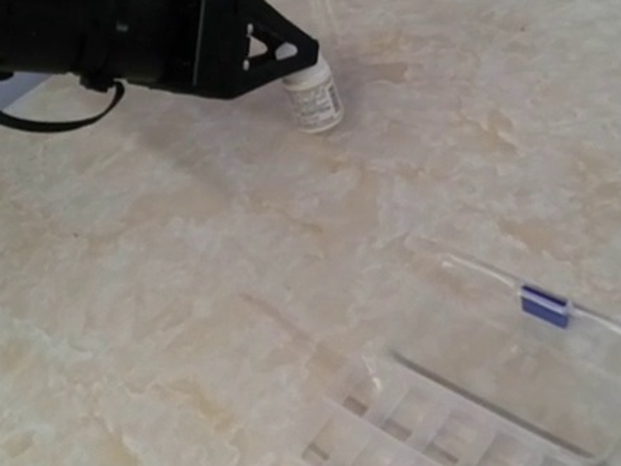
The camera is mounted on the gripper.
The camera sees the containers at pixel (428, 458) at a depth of 320 mm.
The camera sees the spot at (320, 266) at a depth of 423 mm.
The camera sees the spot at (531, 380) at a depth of 333 mm.
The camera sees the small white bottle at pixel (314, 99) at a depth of 473 mm.
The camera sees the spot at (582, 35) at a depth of 517 mm.
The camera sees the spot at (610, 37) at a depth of 508 mm.
